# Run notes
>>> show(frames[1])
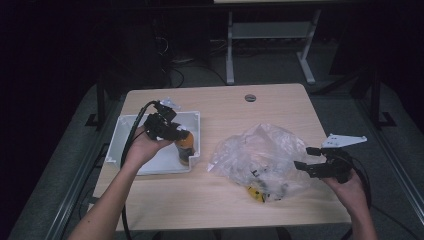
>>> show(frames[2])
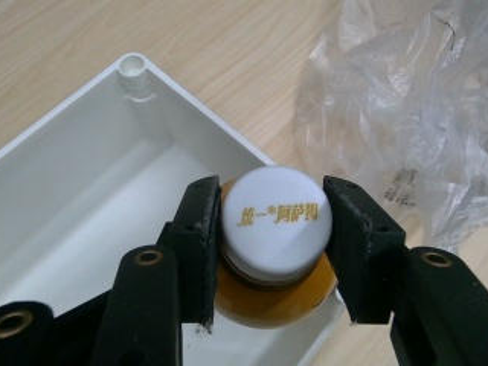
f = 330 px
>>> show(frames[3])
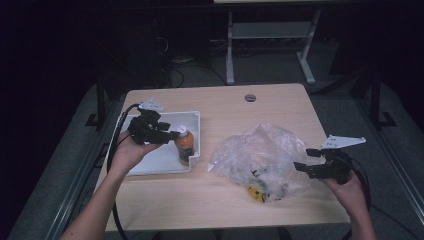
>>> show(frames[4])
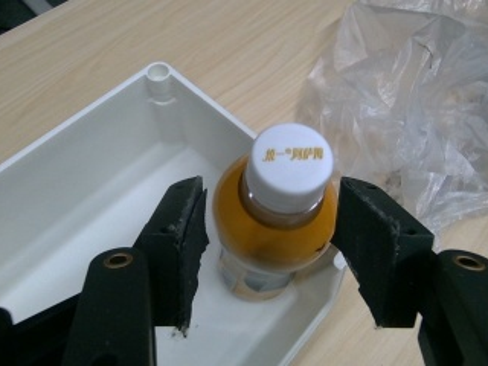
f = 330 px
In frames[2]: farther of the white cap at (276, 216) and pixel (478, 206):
Pixel (478, 206).
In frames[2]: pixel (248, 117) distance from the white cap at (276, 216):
21.4 cm.
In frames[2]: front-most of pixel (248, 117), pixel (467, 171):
Pixel (467, 171).
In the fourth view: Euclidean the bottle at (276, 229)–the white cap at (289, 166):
3.1 cm.
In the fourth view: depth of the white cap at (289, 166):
11.3 cm.
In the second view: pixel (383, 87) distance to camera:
23.1 cm.
